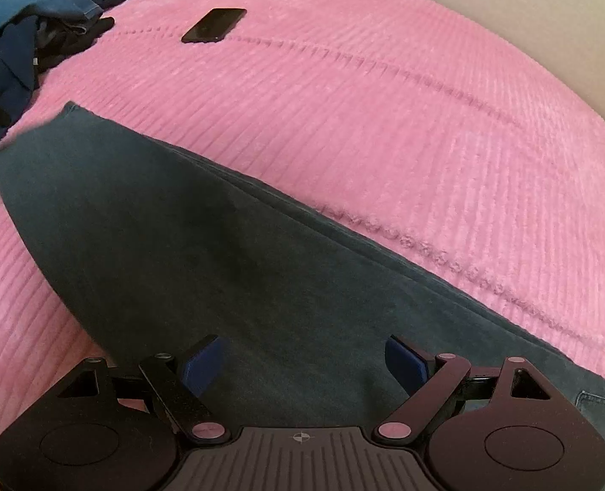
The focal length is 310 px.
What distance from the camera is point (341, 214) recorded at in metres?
0.277

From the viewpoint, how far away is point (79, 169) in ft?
0.871

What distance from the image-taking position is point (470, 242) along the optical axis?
0.282 meters

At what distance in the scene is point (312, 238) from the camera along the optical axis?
255mm

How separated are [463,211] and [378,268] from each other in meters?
0.131

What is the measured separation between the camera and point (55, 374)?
179 millimetres

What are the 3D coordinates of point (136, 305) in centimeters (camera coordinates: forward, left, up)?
(21.6, 12.8, -4.5)

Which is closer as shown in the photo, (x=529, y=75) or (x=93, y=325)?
(x=93, y=325)

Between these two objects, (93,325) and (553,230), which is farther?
(553,230)

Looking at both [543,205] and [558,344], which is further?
[543,205]

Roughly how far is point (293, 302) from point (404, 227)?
12.7 cm

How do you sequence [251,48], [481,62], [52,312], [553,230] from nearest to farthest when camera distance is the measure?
1. [52,312]
2. [553,230]
3. [251,48]
4. [481,62]

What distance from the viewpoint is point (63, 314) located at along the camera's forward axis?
20.5cm

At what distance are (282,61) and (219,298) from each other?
0.341 m

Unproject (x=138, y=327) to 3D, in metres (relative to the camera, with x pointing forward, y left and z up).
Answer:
(0.209, 0.124, -0.060)

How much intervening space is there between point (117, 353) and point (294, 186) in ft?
0.678

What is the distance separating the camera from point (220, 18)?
448mm

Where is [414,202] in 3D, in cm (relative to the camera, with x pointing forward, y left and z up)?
(29.5, -11.0, 4.3)

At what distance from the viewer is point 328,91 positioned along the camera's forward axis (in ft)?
1.190

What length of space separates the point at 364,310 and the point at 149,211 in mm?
198

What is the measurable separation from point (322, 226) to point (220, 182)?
9.8cm

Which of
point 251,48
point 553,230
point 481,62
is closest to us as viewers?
point 553,230

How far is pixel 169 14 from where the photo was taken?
0.464 metres
